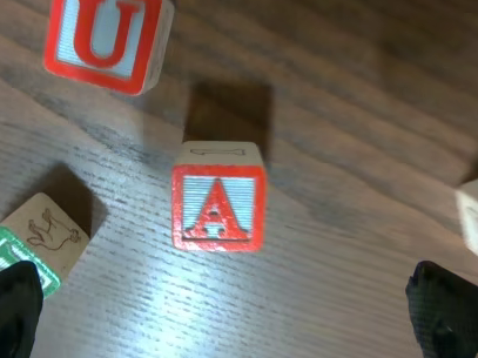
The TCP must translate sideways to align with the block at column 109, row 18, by 3 centimetres left.
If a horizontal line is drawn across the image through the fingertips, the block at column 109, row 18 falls above it.
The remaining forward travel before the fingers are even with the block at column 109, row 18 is 4 centimetres.
